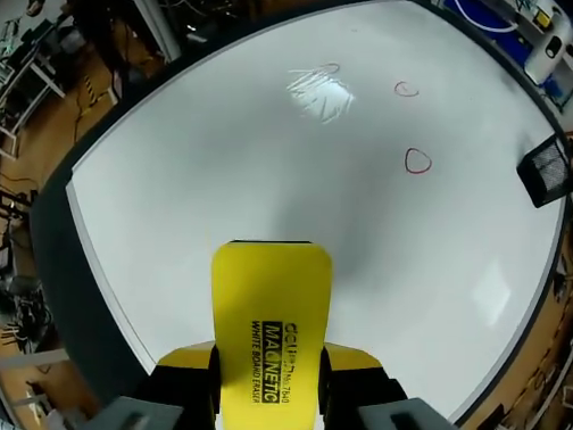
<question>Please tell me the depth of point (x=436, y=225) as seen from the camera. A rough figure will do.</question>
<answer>21 cm</answer>
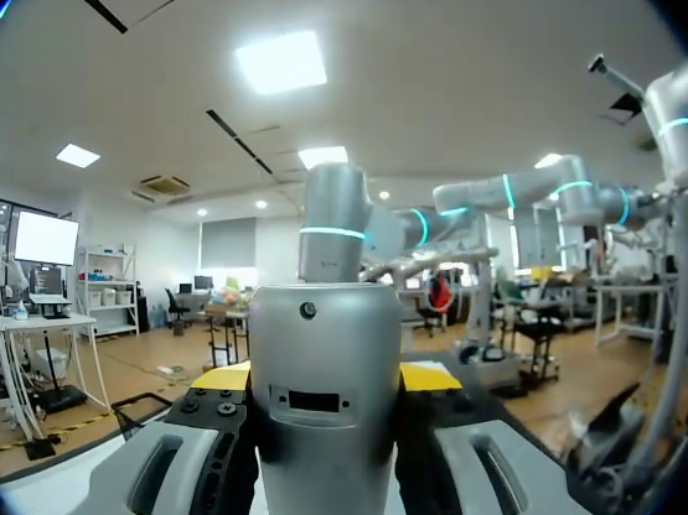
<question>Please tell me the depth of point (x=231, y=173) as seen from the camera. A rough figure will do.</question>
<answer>354 cm</answer>
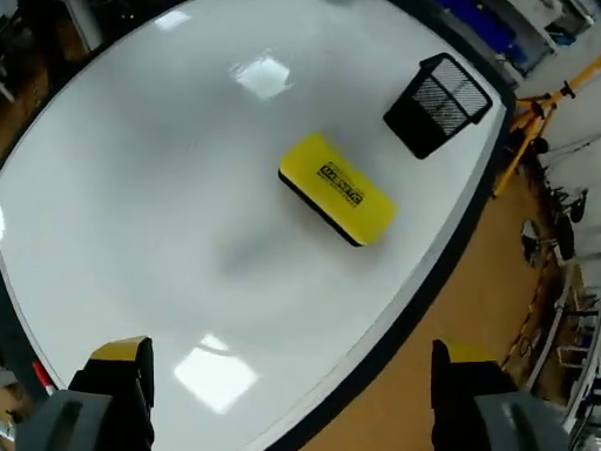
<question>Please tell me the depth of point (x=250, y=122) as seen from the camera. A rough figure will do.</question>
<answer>24 cm</answer>
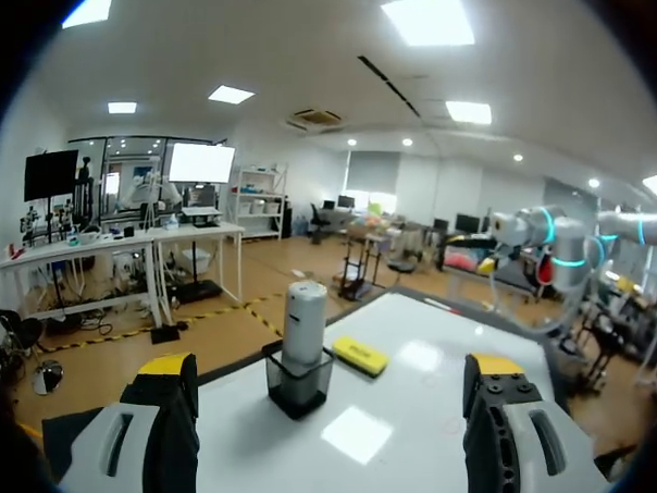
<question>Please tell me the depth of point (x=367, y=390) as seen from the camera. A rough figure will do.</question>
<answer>34 cm</answer>
